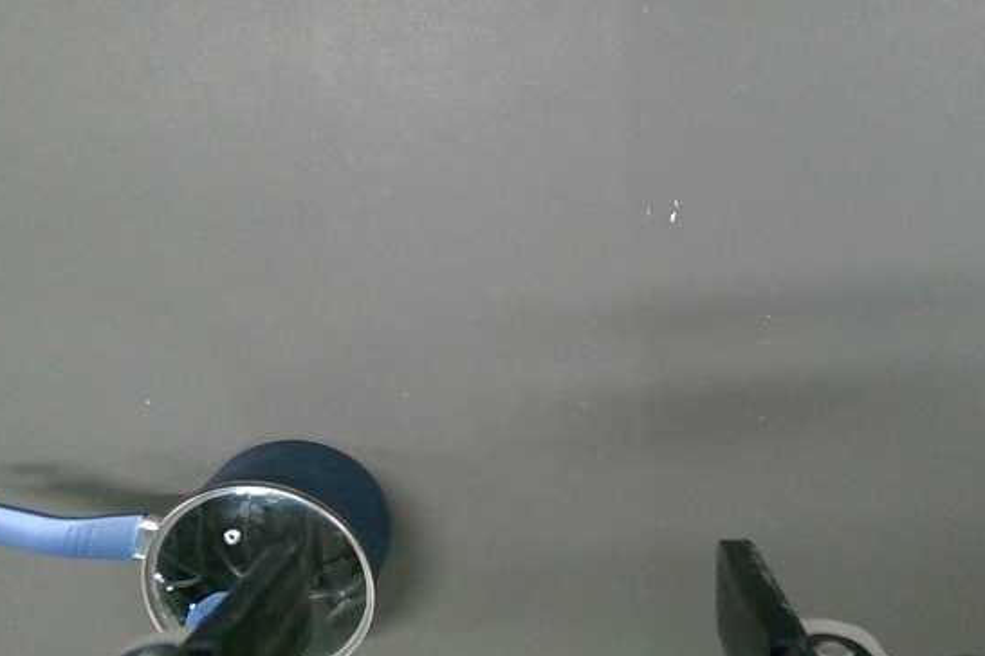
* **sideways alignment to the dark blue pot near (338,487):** left: 0.163 m
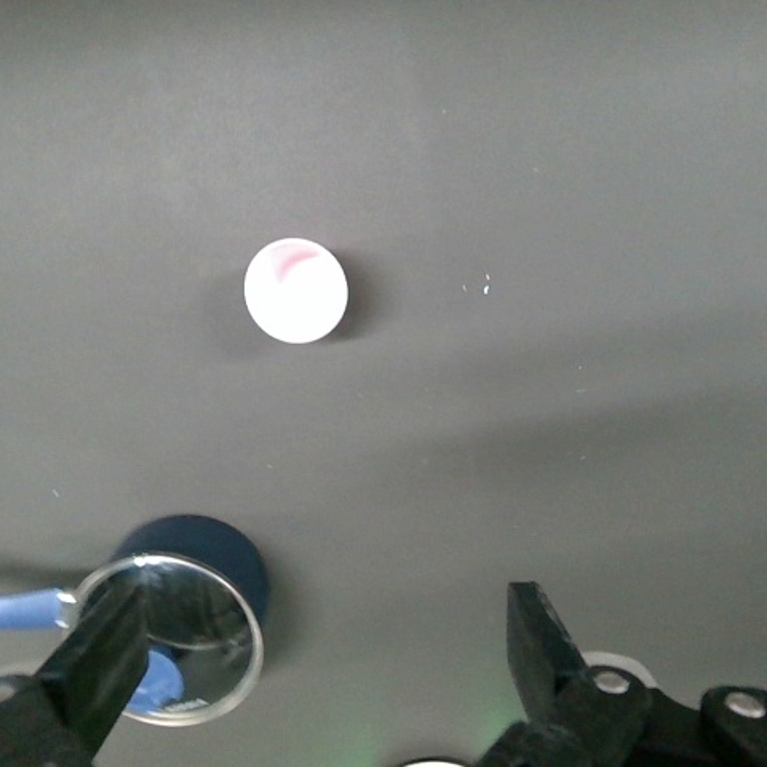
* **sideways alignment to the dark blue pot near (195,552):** left: 0.142 m
